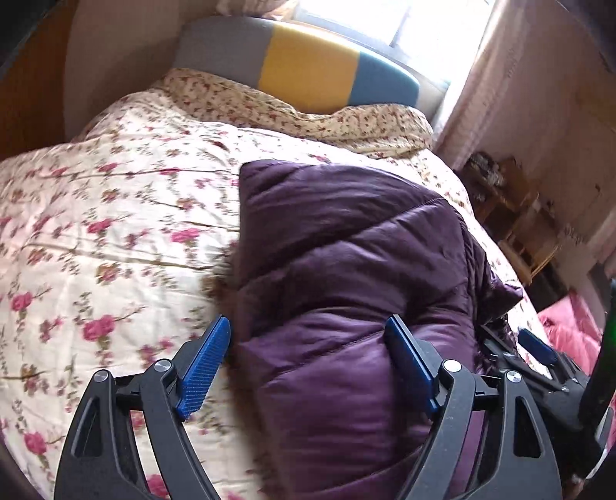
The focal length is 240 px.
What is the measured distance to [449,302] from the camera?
12.4cm

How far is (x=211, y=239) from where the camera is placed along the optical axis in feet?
0.699

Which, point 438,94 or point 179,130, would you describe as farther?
point 438,94

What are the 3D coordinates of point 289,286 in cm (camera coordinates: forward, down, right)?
(12.3, 1.6, -1.0)

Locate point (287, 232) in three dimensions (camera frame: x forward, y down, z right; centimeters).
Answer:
(13.4, -1.3, -1.1)

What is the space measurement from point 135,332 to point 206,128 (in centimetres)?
53.2

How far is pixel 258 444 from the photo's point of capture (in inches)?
4.37

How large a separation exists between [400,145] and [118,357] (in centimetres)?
111.4

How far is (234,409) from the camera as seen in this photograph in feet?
0.406

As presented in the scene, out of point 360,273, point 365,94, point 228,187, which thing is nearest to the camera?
point 360,273

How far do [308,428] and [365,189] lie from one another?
13.4 centimetres

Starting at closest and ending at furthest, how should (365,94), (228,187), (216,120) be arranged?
1. (228,187)
2. (216,120)
3. (365,94)

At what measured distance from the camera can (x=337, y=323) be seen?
0.107 meters

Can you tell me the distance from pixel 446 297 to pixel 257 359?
116mm

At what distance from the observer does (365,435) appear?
7.2 cm

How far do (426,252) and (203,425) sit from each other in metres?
0.177

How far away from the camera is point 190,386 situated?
0.065 meters

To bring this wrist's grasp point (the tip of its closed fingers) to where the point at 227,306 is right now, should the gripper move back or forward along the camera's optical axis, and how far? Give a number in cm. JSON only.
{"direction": "forward", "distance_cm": 4.4}

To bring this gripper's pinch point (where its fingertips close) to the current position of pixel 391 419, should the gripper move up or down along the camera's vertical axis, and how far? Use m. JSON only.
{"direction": "down", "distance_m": 0.033}

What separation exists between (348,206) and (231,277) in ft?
0.389

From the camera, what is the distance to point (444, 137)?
1106 millimetres

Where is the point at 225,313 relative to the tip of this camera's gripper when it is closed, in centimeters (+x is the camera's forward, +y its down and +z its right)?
(3.9, 1.0, -6.3)

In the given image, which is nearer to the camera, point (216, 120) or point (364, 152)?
point (216, 120)

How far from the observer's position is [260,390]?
0.105 meters

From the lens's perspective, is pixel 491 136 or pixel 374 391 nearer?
pixel 374 391

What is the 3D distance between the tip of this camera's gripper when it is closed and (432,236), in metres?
0.092

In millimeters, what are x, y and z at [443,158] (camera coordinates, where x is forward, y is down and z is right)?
(1188, -599, 840)
